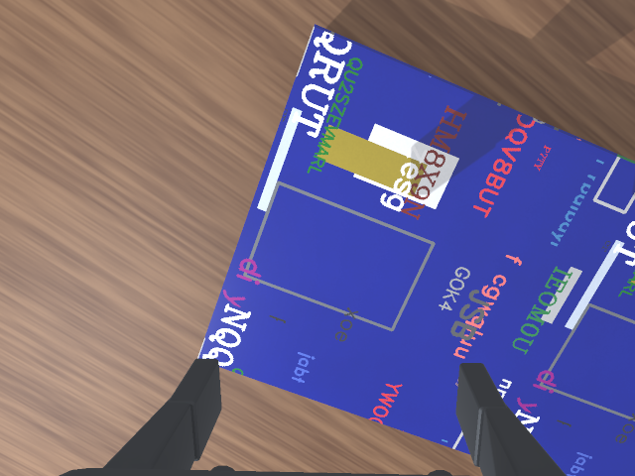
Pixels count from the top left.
How much is the distance from the book at [478, 265] to the point at [455, 330] in centimetres? Use a full sentence.
Answer: distance from the book at [478, 265] to the point at [455, 330] is roughly 3.1 cm
Report the point-to-point distance between the point at [170, 364] and the point at [384, 96]. In centimetres, please. Use a full sentence.
Answer: Between the point at [170, 364] and the point at [384, 96], the distance is 17.0 cm.
I'd like the distance from the camera to the book at [478, 265]. In centimetres, please. Use a full sentence.
Answer: The distance between the lens and the book at [478, 265] is 18.5 cm.
How much is the distance from the point at [280, 392] to the point at [492, 318] in centimetres? Use a full sentence.
Answer: In the real scene, the point at [280, 392] and the point at [492, 318] are separated by 11.5 cm, point to point.
which one closer to camera, the point at [384, 96] or the point at [102, 182]? Use a full sentence.
Answer: Out of the point at [384, 96] and the point at [102, 182], closest to the camera is the point at [384, 96].
